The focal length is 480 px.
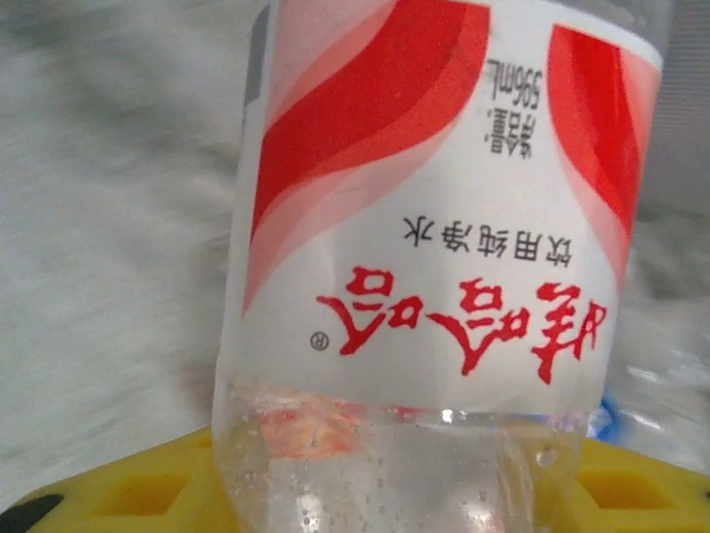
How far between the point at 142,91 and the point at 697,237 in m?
0.459

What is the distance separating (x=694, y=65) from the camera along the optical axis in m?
0.273

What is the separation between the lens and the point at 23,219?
223mm

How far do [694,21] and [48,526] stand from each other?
13.75 inches

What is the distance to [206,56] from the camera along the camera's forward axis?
0.906 feet

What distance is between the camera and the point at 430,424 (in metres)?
0.056

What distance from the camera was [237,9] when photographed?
292 mm

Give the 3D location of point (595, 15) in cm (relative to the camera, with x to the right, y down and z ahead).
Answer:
(2.8, -3.0, 5.5)

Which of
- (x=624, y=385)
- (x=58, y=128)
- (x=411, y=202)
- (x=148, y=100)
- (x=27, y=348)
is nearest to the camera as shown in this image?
(x=411, y=202)

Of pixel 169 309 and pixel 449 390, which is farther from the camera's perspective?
pixel 169 309

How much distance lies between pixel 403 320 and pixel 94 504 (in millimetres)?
48

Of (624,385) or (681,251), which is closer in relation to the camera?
(624,385)

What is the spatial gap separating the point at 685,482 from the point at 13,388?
24.0 cm

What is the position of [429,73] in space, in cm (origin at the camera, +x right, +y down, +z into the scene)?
(0.8, -2.2, 5.3)

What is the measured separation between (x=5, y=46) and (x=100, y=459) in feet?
0.663

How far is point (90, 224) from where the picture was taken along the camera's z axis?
0.233m

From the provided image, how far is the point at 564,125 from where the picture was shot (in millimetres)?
54

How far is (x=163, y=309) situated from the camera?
0.776 ft

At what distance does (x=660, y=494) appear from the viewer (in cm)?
6.2

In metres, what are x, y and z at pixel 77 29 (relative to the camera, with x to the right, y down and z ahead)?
(-0.145, -0.123, 0.252)

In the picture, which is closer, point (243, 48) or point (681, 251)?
point (243, 48)

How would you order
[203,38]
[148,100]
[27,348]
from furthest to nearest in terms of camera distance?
[203,38], [148,100], [27,348]

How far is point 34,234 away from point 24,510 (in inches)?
7.78
